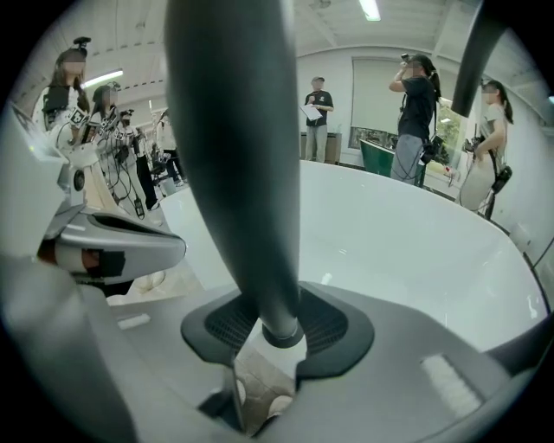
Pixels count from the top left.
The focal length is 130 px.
Could you estimate how far the spot at (x=314, y=132) is from the camera?
Answer: 195 cm
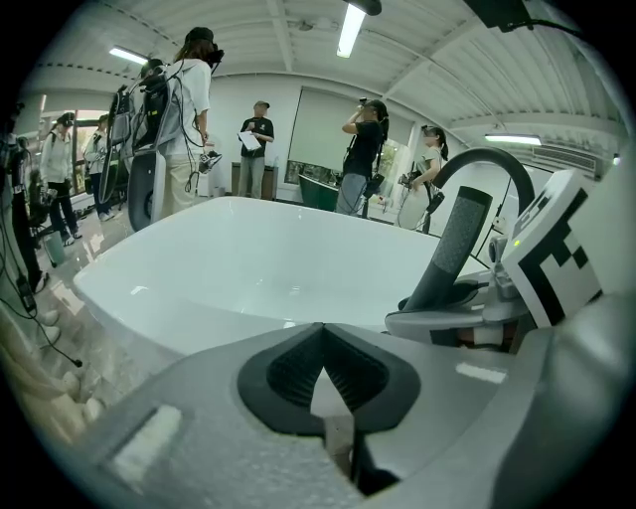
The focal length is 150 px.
Could you estimate how far the spot at (x=384, y=285) is from the camera?
Answer: 78 cm
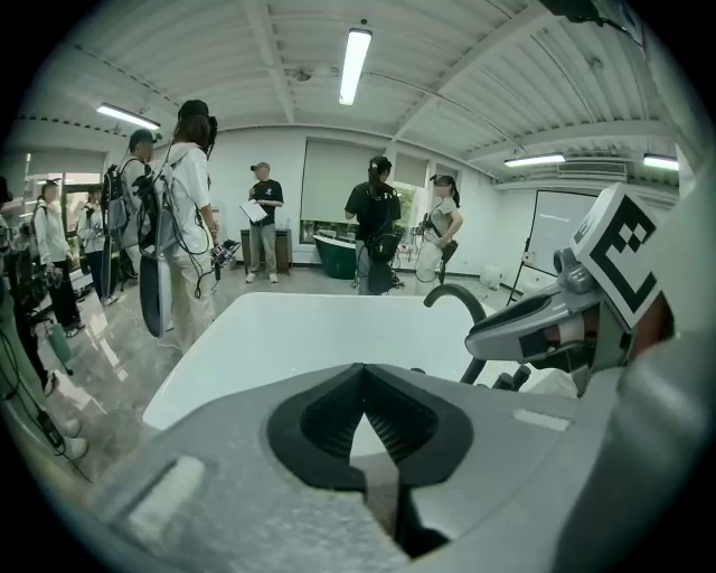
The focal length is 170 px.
Could you estimate how far the spot at (x=270, y=374) is from the camera?
Answer: 62 cm
